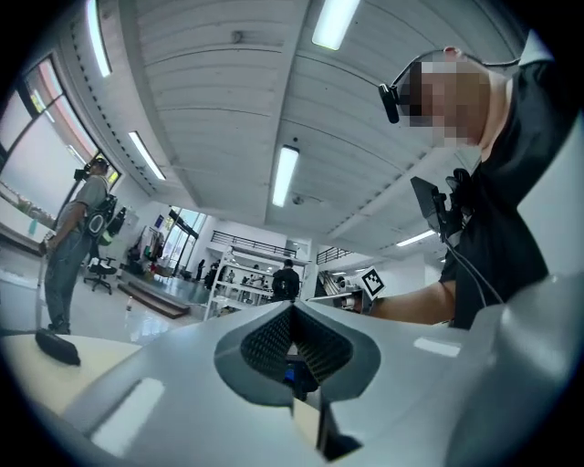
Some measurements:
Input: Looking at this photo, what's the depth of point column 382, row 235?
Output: Around 3.42 m.
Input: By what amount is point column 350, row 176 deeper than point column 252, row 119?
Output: Around 0.58 m.
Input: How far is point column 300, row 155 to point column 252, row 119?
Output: Around 0.80 m.
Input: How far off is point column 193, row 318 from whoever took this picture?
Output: Around 2.42 m.
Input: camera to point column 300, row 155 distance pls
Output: Around 1.79 m.
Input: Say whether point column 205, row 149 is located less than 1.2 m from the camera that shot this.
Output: No.
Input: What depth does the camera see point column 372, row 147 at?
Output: Around 1.42 m.
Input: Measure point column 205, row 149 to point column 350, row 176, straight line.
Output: Around 2.38 m.
